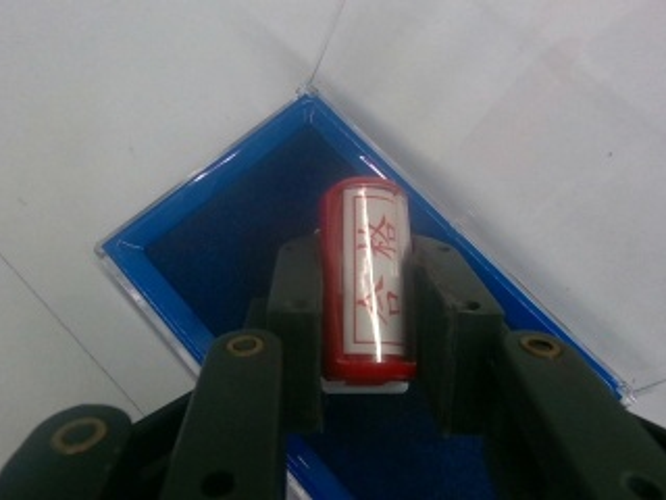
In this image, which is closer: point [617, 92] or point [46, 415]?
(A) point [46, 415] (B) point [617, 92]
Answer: (A) point [46, 415]
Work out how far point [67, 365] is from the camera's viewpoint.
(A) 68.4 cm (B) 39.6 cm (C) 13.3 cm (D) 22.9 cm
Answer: (C) 13.3 cm
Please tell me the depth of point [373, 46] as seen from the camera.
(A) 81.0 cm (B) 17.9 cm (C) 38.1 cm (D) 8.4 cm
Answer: (B) 17.9 cm
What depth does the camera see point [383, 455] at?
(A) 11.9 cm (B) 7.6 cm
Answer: (A) 11.9 cm
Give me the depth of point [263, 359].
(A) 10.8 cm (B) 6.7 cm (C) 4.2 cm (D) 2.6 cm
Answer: (B) 6.7 cm
